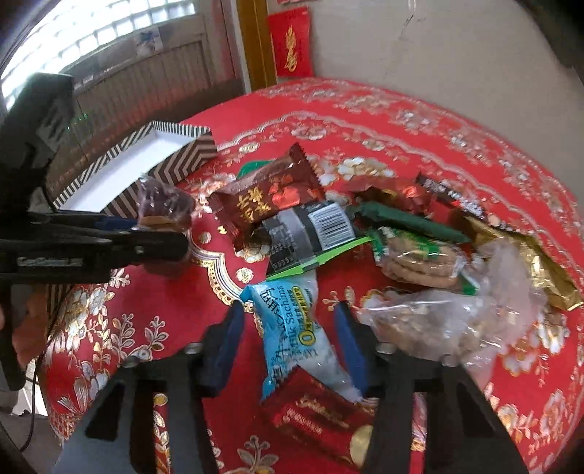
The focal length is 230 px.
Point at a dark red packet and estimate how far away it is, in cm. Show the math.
Pixel: (284, 183)
Endpoints: (221, 224), (312, 169)
Apparent size = √((312 - 221)² + (224 - 169)²) = 106 px
Physical size ≈ 7.5 cm
Distance from the camera = focal length · physical size / apparent size = 230 · 7.5 / 106 = 16.3 cm
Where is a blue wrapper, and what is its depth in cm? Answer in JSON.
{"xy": [295, 340], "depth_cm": 9.7}
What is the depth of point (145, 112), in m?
0.452
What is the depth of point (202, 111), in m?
0.587
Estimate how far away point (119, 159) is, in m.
0.304
